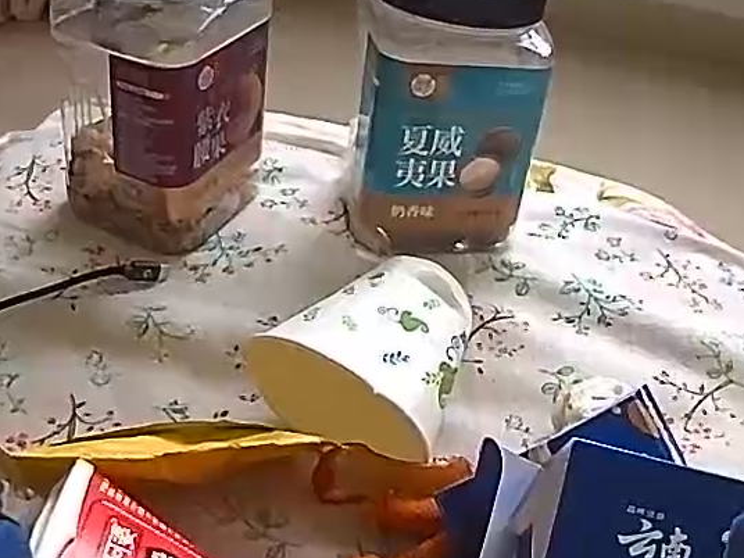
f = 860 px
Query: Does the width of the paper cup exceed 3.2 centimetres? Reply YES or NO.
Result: YES
